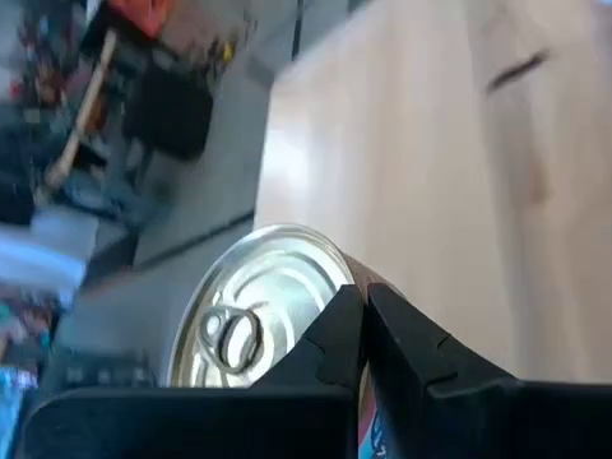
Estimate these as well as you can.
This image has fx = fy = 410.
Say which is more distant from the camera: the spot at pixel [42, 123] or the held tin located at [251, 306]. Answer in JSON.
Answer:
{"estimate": "spot at pixel [42, 123]"}
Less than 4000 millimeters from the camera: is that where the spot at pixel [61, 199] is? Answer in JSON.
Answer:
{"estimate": true}
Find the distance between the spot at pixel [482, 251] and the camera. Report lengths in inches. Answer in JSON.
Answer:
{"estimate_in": 7}
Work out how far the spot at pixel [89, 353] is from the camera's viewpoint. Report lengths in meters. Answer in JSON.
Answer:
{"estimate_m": 2.66}
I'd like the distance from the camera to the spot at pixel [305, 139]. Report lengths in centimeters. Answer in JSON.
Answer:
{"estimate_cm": 33}
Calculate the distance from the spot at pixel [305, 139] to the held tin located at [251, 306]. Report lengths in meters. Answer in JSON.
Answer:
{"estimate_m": 0.21}
